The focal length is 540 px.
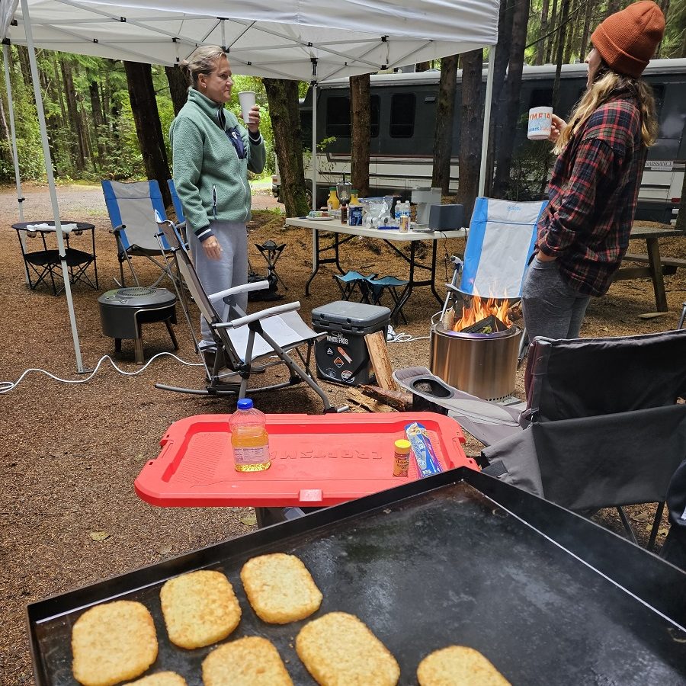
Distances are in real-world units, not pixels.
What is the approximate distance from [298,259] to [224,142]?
4.69 meters

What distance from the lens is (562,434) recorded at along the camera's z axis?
1616 mm

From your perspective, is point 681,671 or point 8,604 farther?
point 8,604

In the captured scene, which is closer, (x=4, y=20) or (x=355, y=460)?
(x=355, y=460)

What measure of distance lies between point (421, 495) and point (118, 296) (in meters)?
3.50

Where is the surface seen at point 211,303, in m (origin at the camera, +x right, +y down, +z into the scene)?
(-0.78, -0.23, 3.20)

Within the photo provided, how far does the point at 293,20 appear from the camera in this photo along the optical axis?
3490mm

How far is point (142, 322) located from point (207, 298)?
122 centimetres

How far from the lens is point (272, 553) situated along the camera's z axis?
111cm

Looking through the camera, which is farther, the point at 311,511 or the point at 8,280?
the point at 8,280

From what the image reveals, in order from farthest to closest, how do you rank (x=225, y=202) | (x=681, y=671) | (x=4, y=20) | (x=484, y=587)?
(x=4, y=20) > (x=225, y=202) > (x=484, y=587) > (x=681, y=671)

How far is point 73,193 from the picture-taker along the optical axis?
1738 centimetres

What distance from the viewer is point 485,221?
4.28 metres

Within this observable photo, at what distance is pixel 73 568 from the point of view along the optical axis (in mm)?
2045

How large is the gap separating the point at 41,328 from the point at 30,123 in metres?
20.0

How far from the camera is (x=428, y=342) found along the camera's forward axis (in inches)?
186

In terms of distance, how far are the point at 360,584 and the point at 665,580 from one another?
552 millimetres

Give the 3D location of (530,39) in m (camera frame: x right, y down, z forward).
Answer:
(7.73, -12.50, 22.09)

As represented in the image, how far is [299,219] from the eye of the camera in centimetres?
571

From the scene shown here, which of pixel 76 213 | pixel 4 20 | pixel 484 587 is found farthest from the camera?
pixel 76 213

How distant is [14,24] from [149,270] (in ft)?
10.3

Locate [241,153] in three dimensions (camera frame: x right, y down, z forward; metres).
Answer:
(-0.68, -1.26, 3.56)

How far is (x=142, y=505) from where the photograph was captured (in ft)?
8.07
